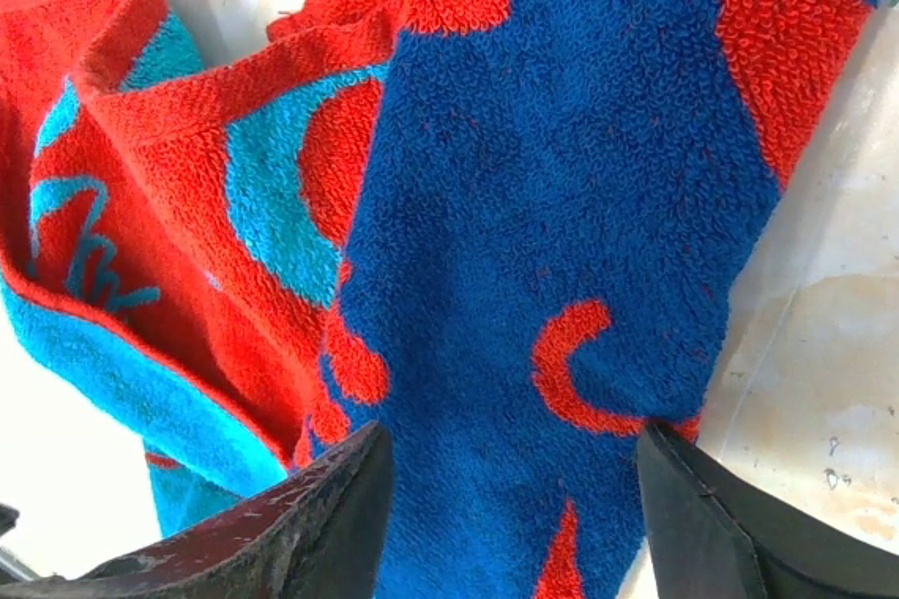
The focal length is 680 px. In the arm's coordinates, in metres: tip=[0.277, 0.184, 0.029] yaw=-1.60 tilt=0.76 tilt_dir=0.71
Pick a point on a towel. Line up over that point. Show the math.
Towel: at (406, 226)
Spot straight below the gripper: (531, 427)
Gap right in the picture ≈ -0.027 m
Gap up in the picture ≈ 0.044 m
Picture right, in the arm's axes = (cos(yaw), sin(yaw)) = (cos(-1.60), sin(-1.60)) = (-0.029, -1.000)
Picture up, in the arm's axes = (-sin(yaw), cos(yaw)) = (1.000, -0.029)
Move = gap right · picture right + gap up · picture up = -0.027 · (-0.029, -1.000) + 0.044 · (1.000, -0.029) = (0.045, 0.026) m
Target = tip + move = (0.277, 0.184) + (0.045, 0.026) = (0.322, 0.210) m
Distance to move = √(0.045² + 0.026²) = 0.052 m
Already lined up (within 0.02 m)? 0.052 ≥ 0.02, so no
